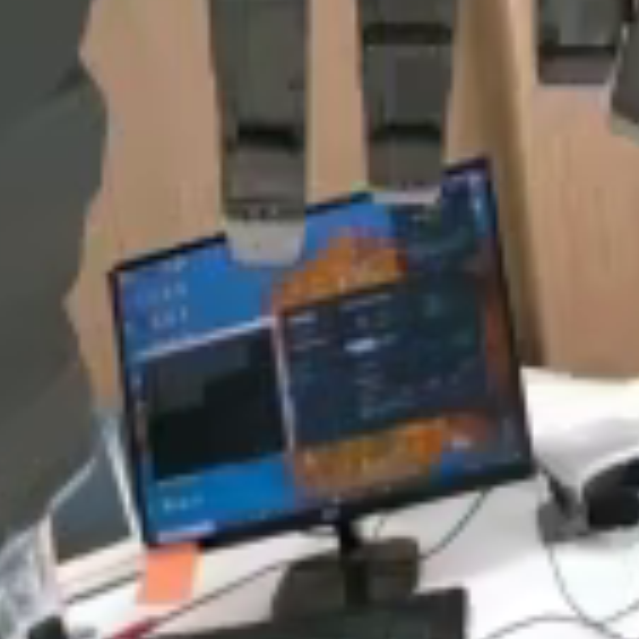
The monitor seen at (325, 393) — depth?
1.06 m
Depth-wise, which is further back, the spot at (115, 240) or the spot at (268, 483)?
the spot at (115, 240)
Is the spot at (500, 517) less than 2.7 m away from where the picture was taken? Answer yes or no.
yes
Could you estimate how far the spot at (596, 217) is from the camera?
2.45 m
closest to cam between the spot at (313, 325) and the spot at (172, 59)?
the spot at (313, 325)
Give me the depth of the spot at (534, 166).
2.45 m
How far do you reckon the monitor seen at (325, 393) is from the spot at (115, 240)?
1.94 m
